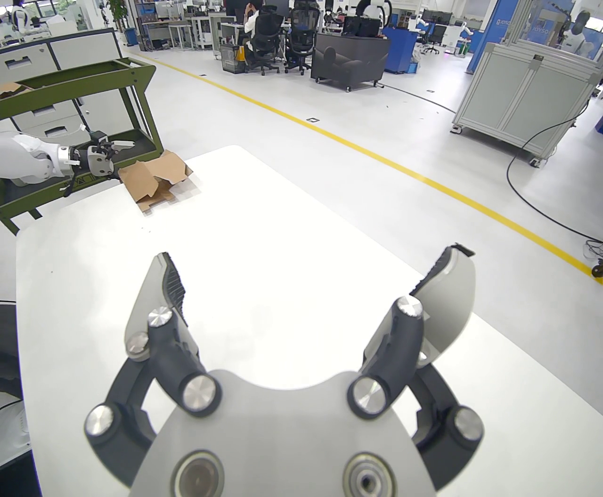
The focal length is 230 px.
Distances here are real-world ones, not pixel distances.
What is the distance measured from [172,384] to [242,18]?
197.03 inches

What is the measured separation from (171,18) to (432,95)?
521.4 centimetres

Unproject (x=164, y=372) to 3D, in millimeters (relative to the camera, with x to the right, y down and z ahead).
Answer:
(-39, 41, 69)

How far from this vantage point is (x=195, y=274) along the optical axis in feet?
1.332

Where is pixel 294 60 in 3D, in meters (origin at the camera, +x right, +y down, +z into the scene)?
(0.086, -3.280, 3.927)

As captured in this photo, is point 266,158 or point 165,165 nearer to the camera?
point 165,165

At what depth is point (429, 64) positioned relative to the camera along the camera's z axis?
4903mm

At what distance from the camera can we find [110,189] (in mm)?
559

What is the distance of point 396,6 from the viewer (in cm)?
461.8

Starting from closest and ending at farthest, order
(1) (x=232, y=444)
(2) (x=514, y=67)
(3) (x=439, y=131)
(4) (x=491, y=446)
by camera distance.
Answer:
1. (1) (x=232, y=444)
2. (4) (x=491, y=446)
3. (2) (x=514, y=67)
4. (3) (x=439, y=131)

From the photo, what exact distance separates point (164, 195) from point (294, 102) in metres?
2.843

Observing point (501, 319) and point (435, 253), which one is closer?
point (501, 319)

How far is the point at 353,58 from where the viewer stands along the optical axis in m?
2.847

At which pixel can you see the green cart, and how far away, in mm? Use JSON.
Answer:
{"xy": [80, 70], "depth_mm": 849}

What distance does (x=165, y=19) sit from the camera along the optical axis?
4.290 meters

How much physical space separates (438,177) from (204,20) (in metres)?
5.526

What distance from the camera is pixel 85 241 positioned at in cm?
45.3

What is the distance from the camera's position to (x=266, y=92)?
3.049 metres
